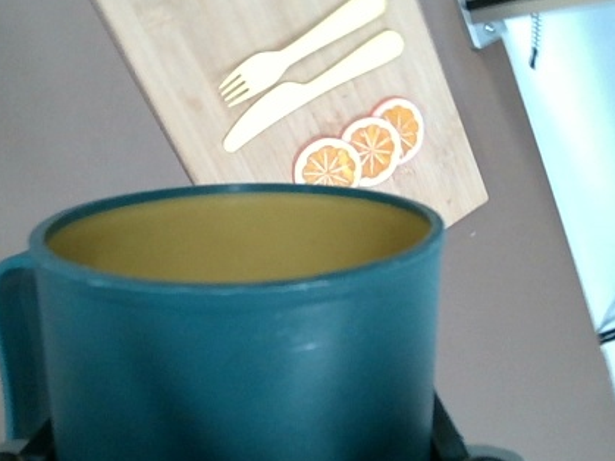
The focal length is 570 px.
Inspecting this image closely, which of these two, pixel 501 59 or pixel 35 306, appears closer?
pixel 35 306

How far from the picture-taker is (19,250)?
1.322 feet

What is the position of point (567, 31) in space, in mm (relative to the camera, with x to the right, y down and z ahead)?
(267, -205, 579)

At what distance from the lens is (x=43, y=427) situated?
12.7 centimetres

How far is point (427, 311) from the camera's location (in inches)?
4.11

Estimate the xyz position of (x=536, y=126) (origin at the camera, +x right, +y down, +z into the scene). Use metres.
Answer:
(0.235, -0.107, 0.583)

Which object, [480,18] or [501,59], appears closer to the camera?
[480,18]

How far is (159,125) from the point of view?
0.423 m

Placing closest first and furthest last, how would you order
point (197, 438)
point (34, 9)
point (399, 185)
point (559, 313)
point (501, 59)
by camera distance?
point (197, 438) < point (34, 9) < point (399, 185) < point (501, 59) < point (559, 313)

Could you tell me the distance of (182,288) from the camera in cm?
8.1

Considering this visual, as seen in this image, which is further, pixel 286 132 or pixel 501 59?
pixel 501 59

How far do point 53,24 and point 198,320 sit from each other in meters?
0.374

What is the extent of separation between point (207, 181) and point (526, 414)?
459 mm

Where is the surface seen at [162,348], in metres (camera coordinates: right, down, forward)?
(-0.021, 0.017, 0.083)

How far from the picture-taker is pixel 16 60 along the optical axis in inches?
14.84

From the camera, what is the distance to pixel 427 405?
116mm

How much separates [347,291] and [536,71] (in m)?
0.559

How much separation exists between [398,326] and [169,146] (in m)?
0.364

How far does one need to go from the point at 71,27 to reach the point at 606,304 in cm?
64.0

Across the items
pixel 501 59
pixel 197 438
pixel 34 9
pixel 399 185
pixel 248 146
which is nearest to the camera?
pixel 197 438

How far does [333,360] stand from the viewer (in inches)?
3.53

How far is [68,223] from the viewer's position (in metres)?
0.121

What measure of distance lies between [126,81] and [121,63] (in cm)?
1.3
